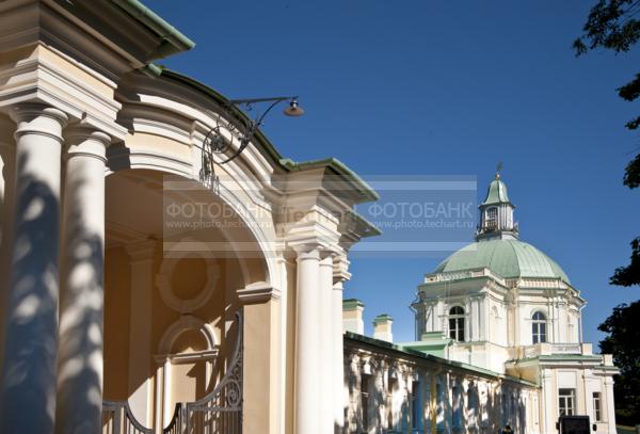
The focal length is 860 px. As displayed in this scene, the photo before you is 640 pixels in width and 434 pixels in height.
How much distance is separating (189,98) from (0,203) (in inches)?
114

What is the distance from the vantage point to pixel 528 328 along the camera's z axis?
49.9 metres

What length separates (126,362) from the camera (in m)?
13.3

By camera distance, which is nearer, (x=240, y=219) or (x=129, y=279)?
(x=240, y=219)

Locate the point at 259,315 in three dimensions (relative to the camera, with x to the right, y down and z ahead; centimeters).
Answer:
(-82, 134, 1170)

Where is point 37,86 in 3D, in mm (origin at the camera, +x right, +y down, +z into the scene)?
(-2364, -1091, 7191)

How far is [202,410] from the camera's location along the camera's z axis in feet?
36.8

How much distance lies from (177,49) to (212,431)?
5706 millimetres

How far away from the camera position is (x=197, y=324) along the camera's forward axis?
1260 cm

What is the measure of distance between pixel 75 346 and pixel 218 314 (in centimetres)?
516

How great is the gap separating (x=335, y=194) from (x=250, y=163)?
153 centimetres

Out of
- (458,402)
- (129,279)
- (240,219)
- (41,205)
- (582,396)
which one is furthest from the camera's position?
(582,396)

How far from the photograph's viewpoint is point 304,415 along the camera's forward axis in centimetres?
1124

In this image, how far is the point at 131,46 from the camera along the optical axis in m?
8.11

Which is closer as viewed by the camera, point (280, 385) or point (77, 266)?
point (77, 266)

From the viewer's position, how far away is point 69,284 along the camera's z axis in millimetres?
7488

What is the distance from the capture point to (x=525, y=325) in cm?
4988

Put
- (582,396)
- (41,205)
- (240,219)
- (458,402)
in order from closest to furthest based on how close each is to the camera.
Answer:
(41,205), (240,219), (458,402), (582,396)

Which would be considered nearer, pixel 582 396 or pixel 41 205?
pixel 41 205

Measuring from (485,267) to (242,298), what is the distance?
39.4 meters

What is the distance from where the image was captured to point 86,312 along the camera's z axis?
7.48 metres

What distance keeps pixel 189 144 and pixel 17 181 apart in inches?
121

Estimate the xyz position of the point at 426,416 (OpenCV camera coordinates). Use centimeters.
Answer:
(293, 551, 2369)
